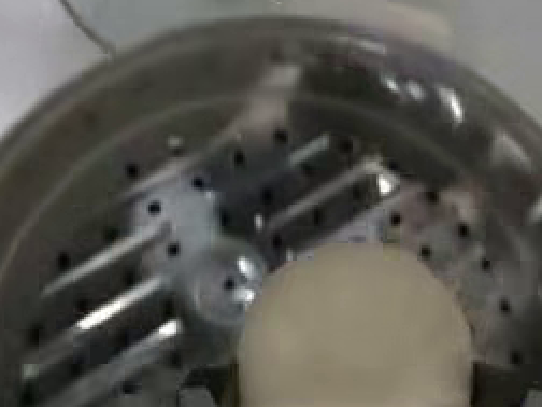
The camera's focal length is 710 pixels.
<question>Which sits in front relative to the camera, pixel (437, 145) or pixel (100, 95)? Answer in JSON.</question>
<answer>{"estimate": "pixel (100, 95)"}</answer>
<question>Estimate how far from the lens pixel (519, 235) is. Answer in centimetres. Answer in JSON.</question>
<answer>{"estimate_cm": 34.1}</answer>
<question>Let me know the depth of pixel (74, 298). Answer in centimetres. Answer in JSON.</question>
<answer>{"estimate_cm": 34.1}</answer>
<question>What's the camera depth reading for pixel (186, 293) in centimetres? Answer in JSON.</question>
<answer>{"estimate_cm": 34.6}</answer>
